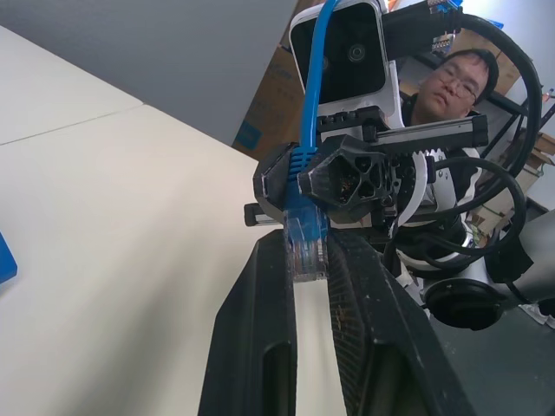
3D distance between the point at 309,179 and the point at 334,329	0.040 m
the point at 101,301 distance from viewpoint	0.232 m
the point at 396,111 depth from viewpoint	0.170 m
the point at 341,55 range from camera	0.164 m
